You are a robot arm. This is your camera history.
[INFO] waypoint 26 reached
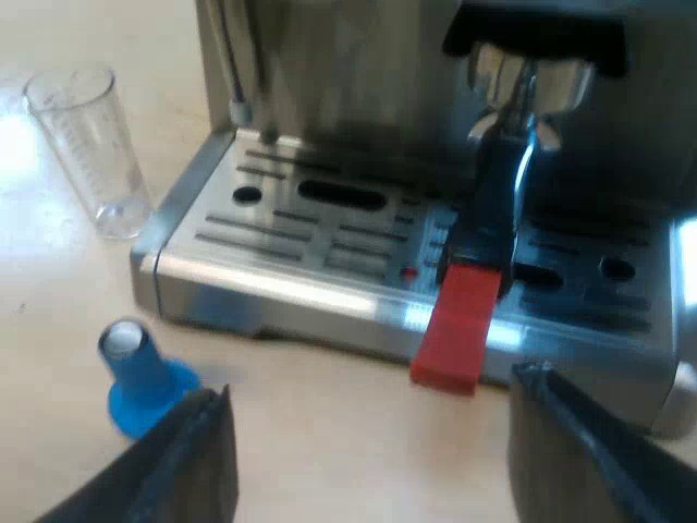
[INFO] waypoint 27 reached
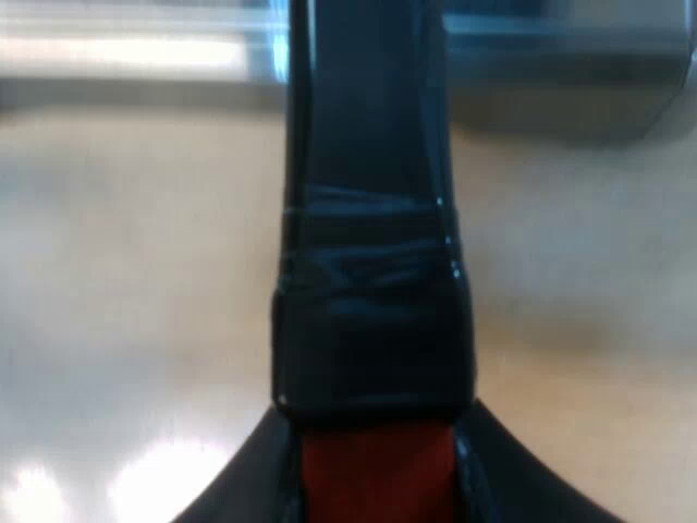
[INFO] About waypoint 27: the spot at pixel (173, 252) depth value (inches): 9.7
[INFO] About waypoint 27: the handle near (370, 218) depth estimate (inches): 3.5
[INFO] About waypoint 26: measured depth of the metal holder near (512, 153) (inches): 11.0
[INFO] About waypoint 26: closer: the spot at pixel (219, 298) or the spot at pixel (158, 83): spot at pixel (219, 298)
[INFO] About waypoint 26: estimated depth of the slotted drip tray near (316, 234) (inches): 15.4
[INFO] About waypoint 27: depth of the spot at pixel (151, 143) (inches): 9.8
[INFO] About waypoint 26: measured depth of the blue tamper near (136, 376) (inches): 13.1
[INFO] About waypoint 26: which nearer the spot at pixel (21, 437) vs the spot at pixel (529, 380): spot at pixel (529, 380)
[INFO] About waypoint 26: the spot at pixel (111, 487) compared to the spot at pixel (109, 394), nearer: spot at pixel (111, 487)
